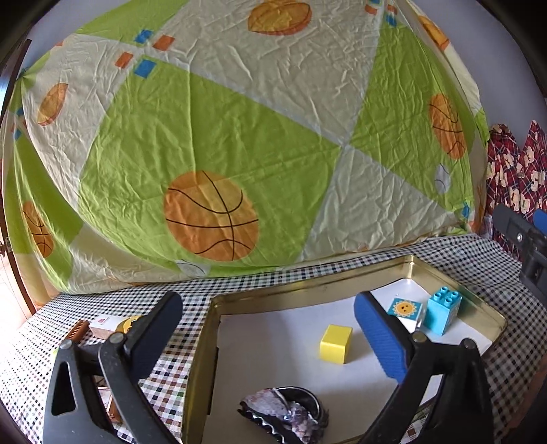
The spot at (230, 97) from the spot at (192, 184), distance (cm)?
The Euclidean distance from the spot at (230, 97) to the spot at (192, 184) measures 15.8 centimetres.
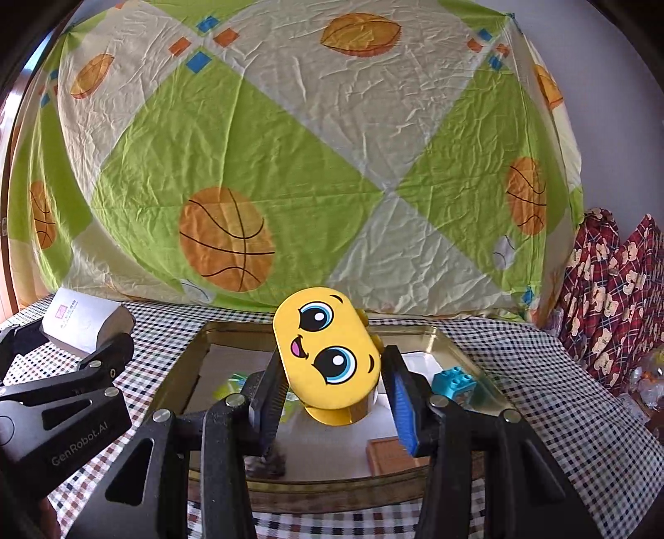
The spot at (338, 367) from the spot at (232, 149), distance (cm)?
The Euclidean distance from the spot at (338, 367) to the spot at (232, 149) measures 34.8 centimetres.
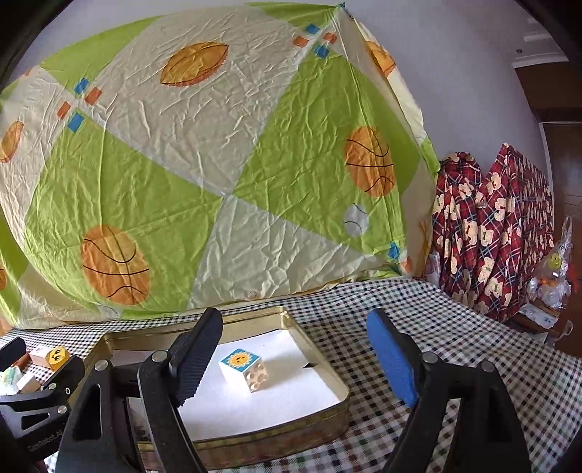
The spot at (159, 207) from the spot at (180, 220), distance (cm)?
The Euclidean distance from the spot at (159, 207) to the spot at (180, 220) measures 4.6 centimetres.
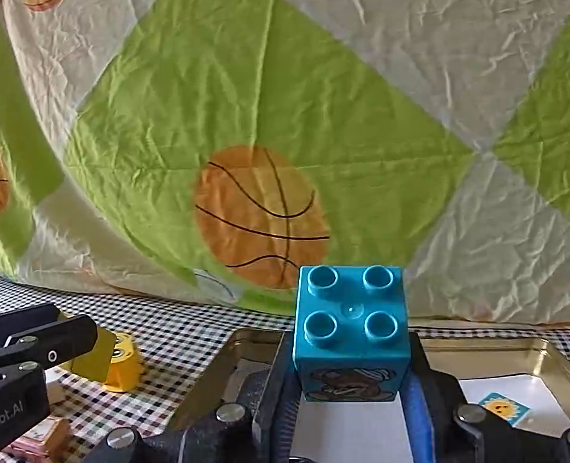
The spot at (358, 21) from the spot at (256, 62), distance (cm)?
The Euclidean distance from the spot at (358, 21) to the spot at (256, 62) measures 12.0 centimetres.
